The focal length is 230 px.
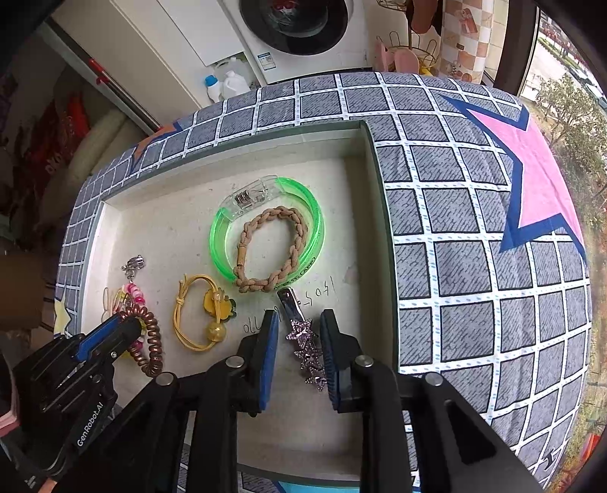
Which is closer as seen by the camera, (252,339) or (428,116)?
(252,339)

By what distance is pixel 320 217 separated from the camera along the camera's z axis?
13.9 cm

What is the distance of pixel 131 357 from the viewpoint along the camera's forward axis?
16.3cm

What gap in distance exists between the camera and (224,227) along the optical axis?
0.521ft

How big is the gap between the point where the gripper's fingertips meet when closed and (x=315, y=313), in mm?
11

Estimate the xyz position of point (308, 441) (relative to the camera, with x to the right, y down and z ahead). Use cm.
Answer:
(0.7, 11.3, 11.2)

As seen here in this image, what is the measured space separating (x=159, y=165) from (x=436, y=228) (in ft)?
0.932

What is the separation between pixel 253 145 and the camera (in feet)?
0.493

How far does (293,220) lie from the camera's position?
14.8 cm

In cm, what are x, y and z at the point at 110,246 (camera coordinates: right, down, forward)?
(-22.3, -1.5, 21.3)

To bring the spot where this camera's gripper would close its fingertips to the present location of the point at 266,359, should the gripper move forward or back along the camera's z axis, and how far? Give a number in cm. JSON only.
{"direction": "back", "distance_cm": 4.7}

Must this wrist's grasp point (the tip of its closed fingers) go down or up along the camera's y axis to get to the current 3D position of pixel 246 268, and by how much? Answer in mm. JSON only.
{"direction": "up", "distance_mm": 30}

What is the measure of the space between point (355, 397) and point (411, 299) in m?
0.078

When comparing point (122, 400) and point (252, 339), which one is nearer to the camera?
point (252, 339)

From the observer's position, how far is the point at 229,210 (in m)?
0.158

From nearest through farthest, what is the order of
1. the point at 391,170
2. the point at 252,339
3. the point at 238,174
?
the point at 252,339 → the point at 391,170 → the point at 238,174

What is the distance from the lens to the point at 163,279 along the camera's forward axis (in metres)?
0.172

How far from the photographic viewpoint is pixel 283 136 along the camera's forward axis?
14.2 centimetres

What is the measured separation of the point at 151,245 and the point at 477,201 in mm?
271

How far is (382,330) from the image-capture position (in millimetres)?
116

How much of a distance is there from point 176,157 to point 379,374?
26.9 cm

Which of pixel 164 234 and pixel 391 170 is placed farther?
pixel 164 234

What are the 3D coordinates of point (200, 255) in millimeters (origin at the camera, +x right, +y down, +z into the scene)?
(-73, -2, 166)

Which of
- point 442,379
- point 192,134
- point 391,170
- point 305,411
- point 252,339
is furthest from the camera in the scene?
point 192,134

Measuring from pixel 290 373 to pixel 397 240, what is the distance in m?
0.103

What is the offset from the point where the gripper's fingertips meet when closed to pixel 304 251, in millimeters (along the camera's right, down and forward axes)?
(3, -41, 5)

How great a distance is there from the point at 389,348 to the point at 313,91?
22.6 cm
